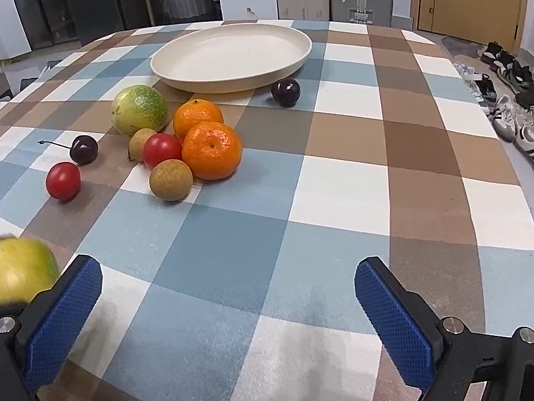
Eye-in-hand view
Which vertical direction in the frame gets the plate near x=245, y=55 over to the small brown fruit near x=172, y=178?
down
With respect to the small brown fruit near x=172, y=178, where is the plate near x=245, y=55 in depth from the camera: closer or farther?
farther
left or right: which way must the small brown fruit near x=172, y=178 shift to be centred horizontally in the frame?
right
